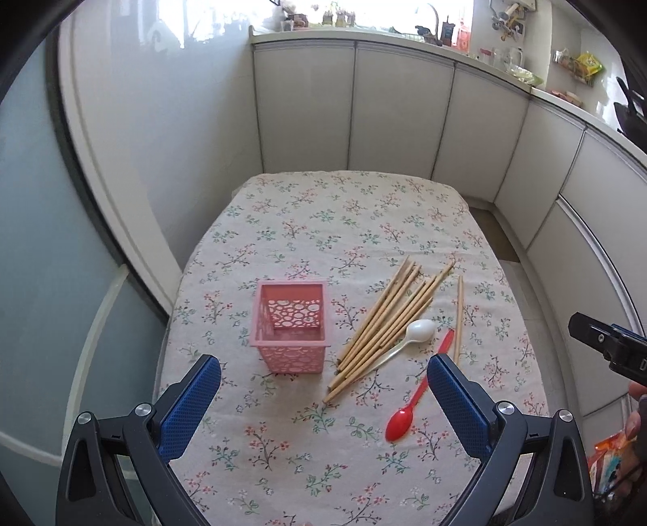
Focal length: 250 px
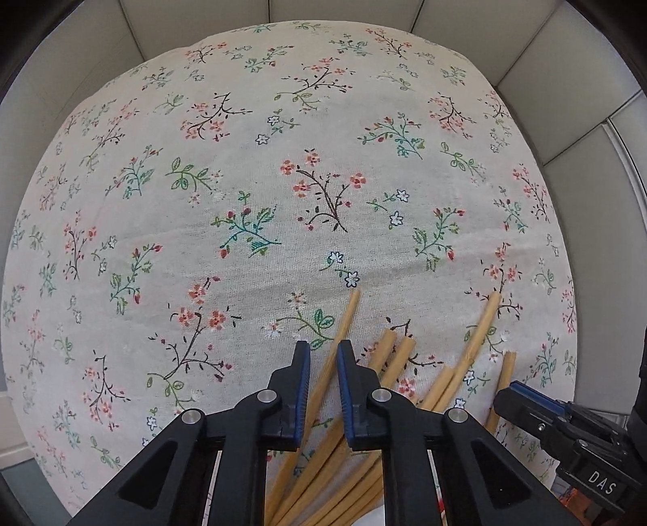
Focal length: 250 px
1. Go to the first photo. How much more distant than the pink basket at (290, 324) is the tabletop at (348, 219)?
Something like 6.7 inches.
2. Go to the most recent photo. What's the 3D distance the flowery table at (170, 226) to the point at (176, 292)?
roughly 1.7 inches
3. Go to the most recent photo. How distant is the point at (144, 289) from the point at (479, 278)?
Around 8.5 inches.
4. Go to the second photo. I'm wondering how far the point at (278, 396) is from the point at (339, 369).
About 1.4 inches apart.
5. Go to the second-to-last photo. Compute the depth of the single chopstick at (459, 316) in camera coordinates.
13.9 inches or so.
